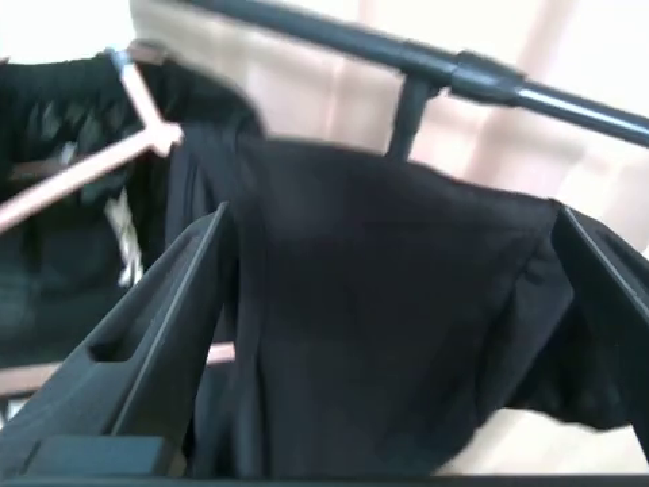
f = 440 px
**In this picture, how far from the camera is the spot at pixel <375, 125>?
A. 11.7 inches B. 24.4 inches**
B

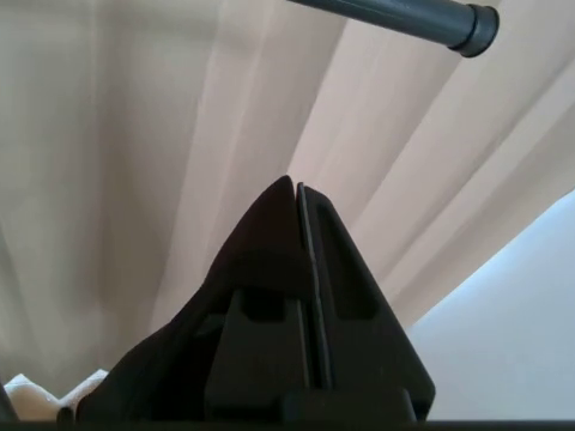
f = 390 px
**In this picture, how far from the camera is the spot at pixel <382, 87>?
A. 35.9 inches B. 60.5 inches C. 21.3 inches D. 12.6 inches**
C

